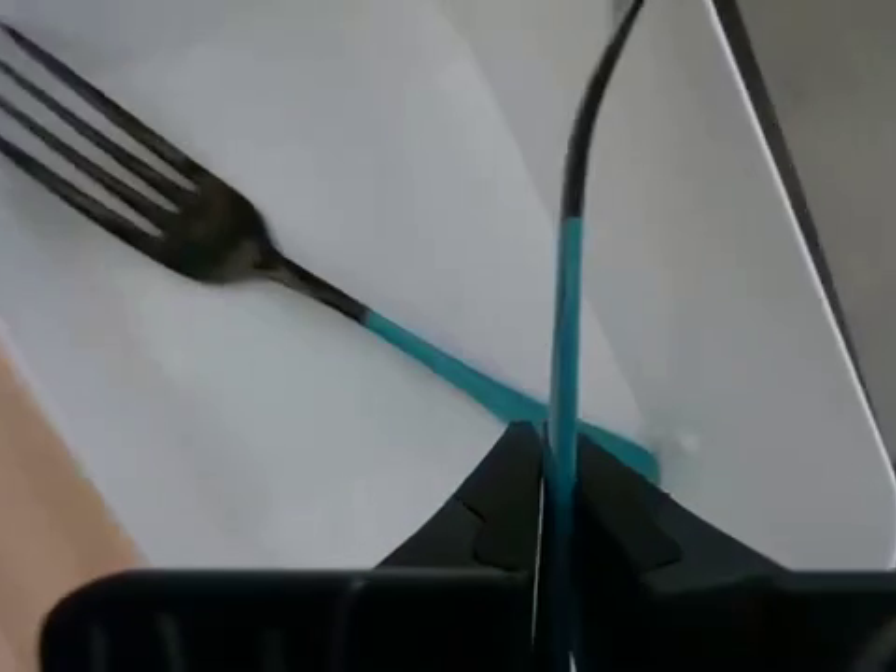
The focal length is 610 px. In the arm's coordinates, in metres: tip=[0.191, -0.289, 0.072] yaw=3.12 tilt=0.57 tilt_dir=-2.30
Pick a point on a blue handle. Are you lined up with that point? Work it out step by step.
Blue handle: at (495, 394)
Where the gripper would land: (429, 416)
Offset right in the image ≈ 0.020 m
Offset up in the image ≈ 0.006 m
Image right, in the arm's axes = (cos(yaw), sin(yaw)) = (cos(3.12), sin(3.12)) = (-1.000, 0.022)
Image up, in the arm's axes = (-sin(yaw), cos(yaw)) = (-0.022, -1.000)
Move = offset right · image right + offset up · image up = 0.020 · (-1.000, 0.022) + 0.006 · (-0.022, -1.000) = (-0.020, -0.006) m
New position = tip + move = (0.191, -0.289) + (-0.020, -0.006) = (0.171, -0.295) m
Distance to move = √((-0.020)² + (-0.006)²) = 0.021 m
Lined up (within 0.02 m)? 0.021 ≥ 0.02, so no
